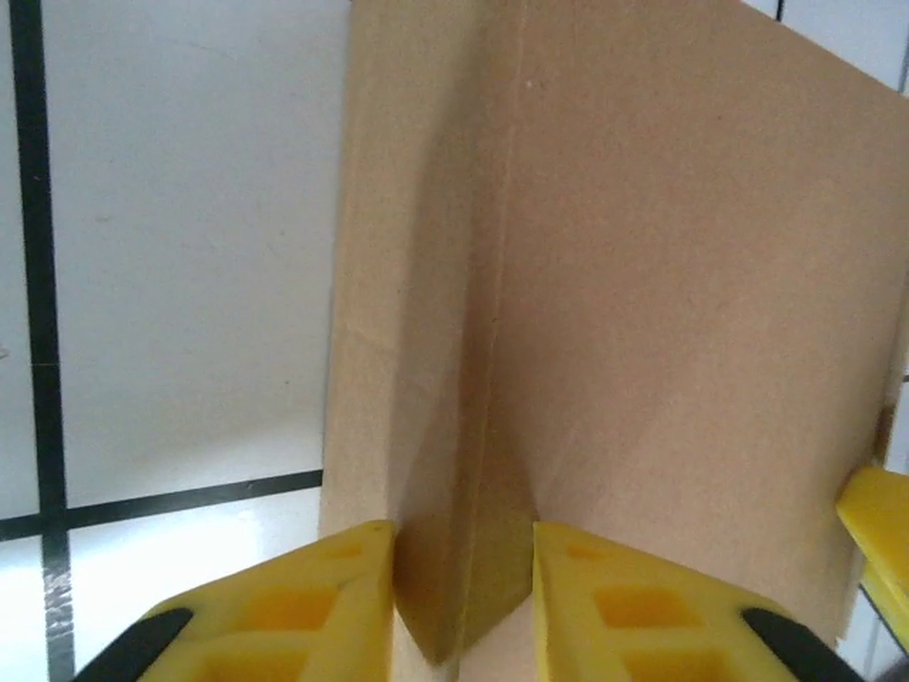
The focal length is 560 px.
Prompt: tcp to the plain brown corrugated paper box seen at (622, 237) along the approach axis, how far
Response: ~16 millimeters

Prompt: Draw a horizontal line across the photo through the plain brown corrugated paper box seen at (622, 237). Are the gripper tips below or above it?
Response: below

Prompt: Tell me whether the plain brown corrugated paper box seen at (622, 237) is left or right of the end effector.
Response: right

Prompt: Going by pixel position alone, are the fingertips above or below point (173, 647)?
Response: above

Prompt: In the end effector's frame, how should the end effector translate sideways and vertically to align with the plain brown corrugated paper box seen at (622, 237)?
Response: 25 millimeters right, then 49 millimeters up

